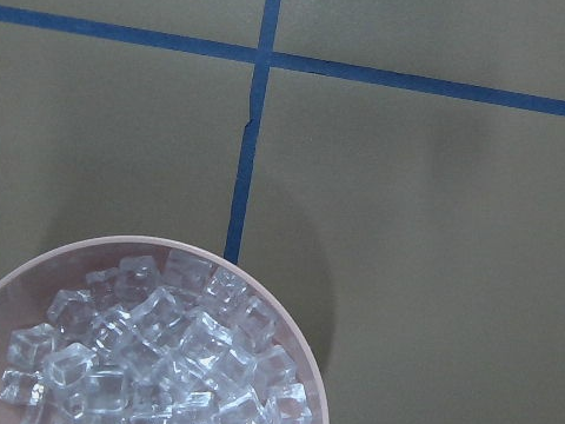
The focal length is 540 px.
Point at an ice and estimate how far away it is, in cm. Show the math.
Pixel: (32, 344)
Edges: (32, 328), (32, 370)
Size in the image = 370 − 328 = 42 px
True size ≈ 2.4 cm
Depth = focal length × true size ÷ size in the image = 540 × 2.4 ÷ 42 = 30.9 cm
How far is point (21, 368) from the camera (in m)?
0.315
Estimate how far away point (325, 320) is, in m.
0.371
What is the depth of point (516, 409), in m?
0.376
